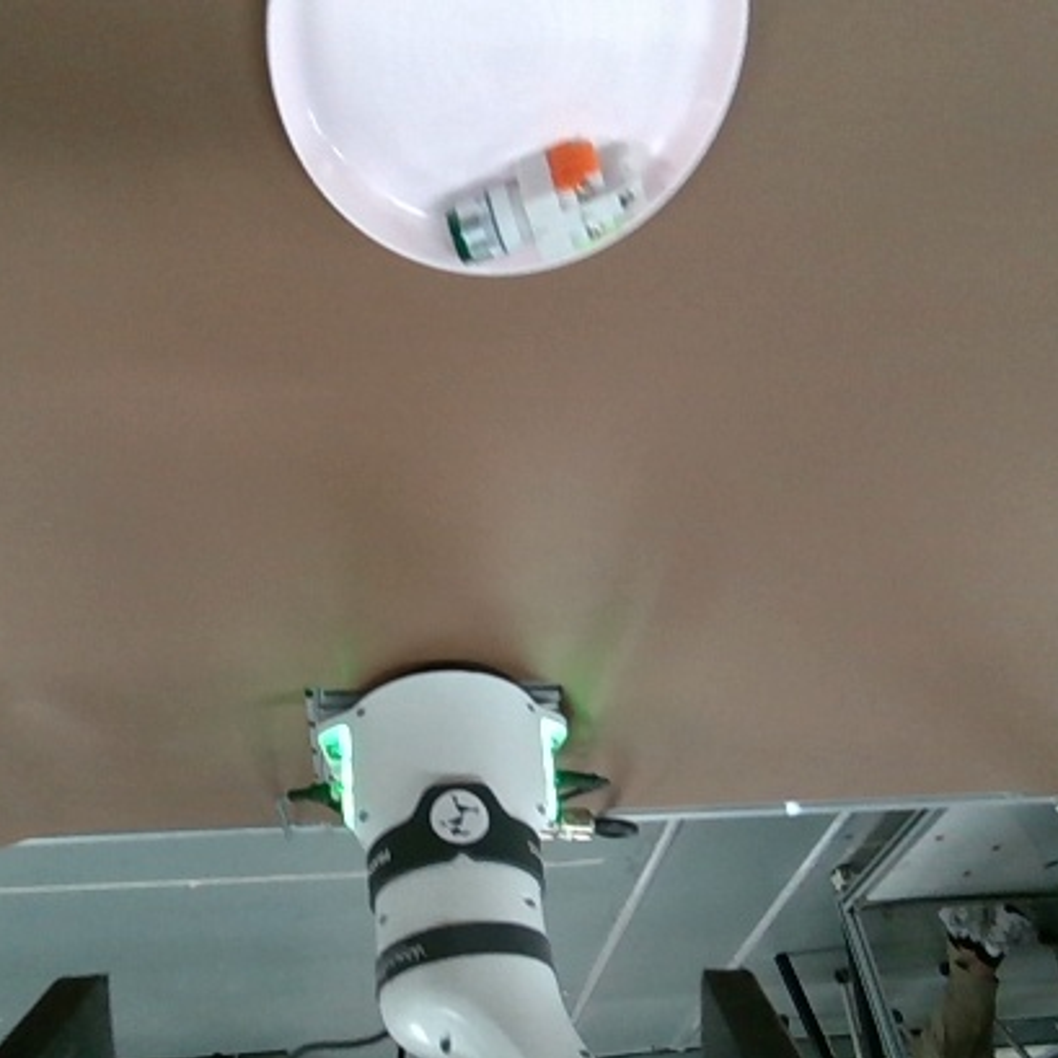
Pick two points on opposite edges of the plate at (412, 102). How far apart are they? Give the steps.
Actual size ≈ 17.7 cm
Edge pixels: (291, 138), (712, 138)
Size in pixels = 712 - 291 = 421 px
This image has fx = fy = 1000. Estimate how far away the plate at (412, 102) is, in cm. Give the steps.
Depth = focal length * actual size / size in pixels = 1000 * 17.7 / 421 = 42.0 cm
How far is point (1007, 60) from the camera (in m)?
0.422
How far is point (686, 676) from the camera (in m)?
0.755
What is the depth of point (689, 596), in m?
0.680
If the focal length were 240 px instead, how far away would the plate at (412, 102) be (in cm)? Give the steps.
Depth = focal length * actual size / size in pixels = 240 * 17.7 / 421 = 10.1 cm
